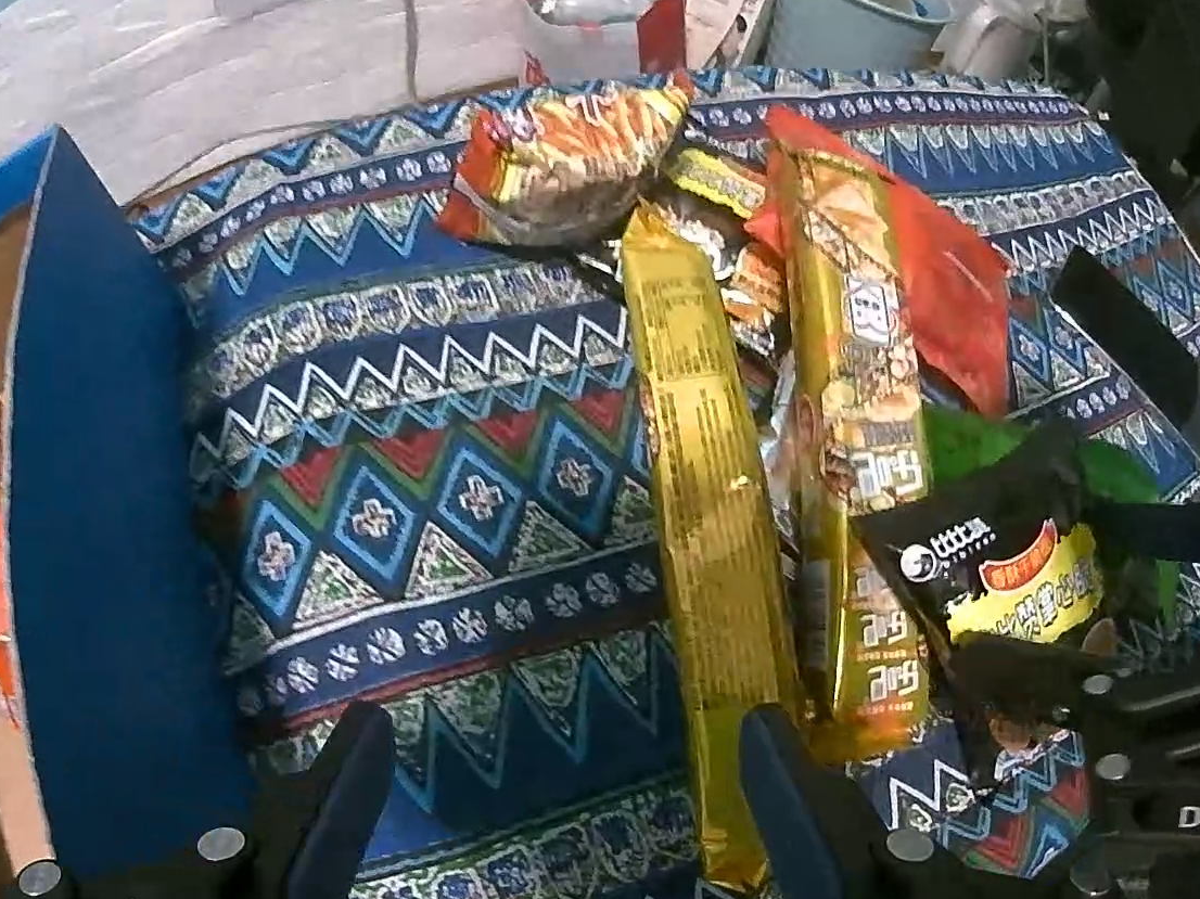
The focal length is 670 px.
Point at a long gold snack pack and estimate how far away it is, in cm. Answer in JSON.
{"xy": [707, 486], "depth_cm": 18.6}
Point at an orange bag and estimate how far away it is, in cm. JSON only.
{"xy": [955, 275], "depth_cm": 24.9}
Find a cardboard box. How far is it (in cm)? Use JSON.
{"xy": [51, 290], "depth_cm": 14.2}
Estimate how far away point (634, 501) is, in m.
0.236
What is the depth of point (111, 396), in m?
0.173
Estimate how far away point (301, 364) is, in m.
0.228
